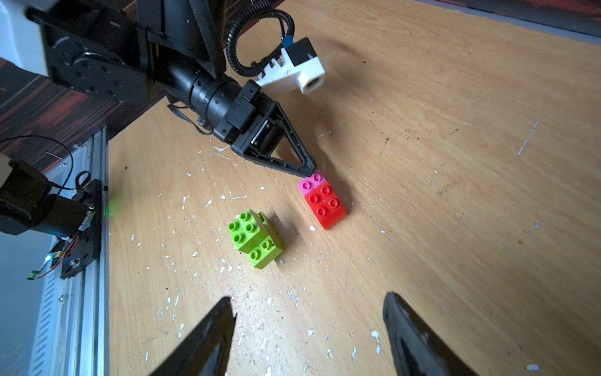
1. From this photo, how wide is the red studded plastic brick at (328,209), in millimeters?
31 mm
